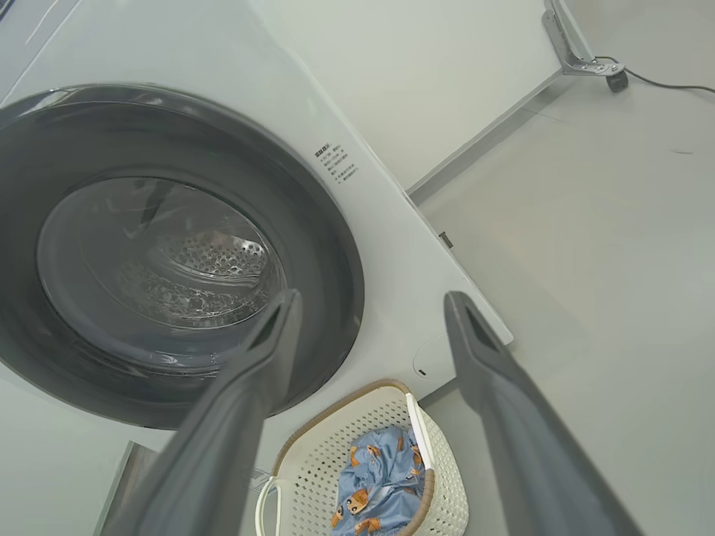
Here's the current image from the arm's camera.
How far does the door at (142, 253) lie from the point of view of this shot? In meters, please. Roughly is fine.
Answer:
0.47 m
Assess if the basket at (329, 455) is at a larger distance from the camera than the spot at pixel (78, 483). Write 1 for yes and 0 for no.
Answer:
0
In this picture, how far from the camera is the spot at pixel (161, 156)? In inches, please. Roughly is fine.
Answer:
14 in
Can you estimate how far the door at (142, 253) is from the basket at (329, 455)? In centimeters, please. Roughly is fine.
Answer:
44 cm
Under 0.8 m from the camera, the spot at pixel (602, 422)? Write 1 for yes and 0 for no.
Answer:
1
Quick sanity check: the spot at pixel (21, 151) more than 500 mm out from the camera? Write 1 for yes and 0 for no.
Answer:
0
